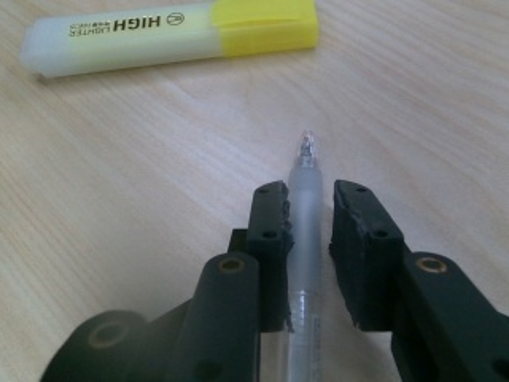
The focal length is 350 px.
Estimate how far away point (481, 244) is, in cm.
11.0
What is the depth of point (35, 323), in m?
0.107
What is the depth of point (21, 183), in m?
0.127
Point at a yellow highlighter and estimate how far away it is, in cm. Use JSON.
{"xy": [174, 32], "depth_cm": 13.5}
